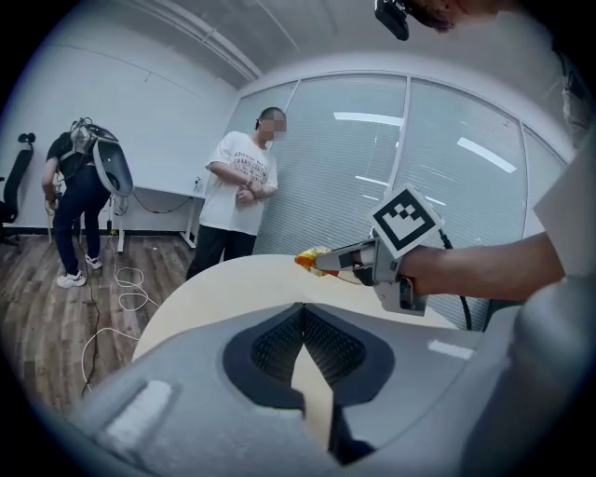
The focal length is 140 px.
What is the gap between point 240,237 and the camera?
3.063 feet

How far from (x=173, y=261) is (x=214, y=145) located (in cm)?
165.8

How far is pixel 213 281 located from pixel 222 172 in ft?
2.237

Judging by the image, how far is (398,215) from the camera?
140 millimetres

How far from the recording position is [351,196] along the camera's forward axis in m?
0.896

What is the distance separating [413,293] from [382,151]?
3.265 feet

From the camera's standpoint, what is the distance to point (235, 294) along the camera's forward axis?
0.956 ft

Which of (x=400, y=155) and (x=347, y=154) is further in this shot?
(x=347, y=154)

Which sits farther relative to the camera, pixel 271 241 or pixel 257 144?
pixel 271 241

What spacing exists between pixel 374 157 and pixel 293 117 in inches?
34.56

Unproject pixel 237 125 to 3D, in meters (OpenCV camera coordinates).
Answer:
(-0.852, -1.503, 1.526)

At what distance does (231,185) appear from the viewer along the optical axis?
0.780m

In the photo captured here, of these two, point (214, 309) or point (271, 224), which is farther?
point (271, 224)

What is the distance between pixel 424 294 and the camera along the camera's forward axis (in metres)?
0.151

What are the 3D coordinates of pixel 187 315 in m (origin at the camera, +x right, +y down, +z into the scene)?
(-0.194, 0.138, 0.186)

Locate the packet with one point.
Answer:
(310, 261)

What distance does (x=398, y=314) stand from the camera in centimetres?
40.4

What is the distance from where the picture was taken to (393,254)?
0.471 ft
